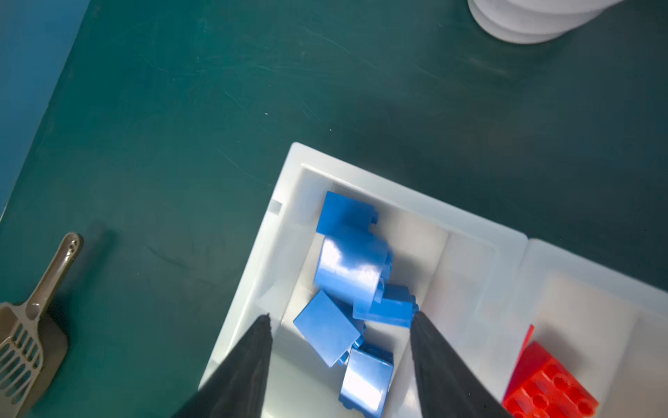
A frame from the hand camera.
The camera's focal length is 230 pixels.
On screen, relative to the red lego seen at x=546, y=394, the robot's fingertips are higher.
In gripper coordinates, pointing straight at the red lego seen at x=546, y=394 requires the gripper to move down.
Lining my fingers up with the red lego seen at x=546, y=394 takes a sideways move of 0.13 m to the right.
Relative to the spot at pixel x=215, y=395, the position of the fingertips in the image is higher.
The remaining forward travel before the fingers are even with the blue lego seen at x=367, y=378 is 0.03 m.
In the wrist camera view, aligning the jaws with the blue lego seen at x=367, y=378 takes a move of 0.02 m to the right and 0.10 m down.
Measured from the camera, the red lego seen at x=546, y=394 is 0.14 m away.
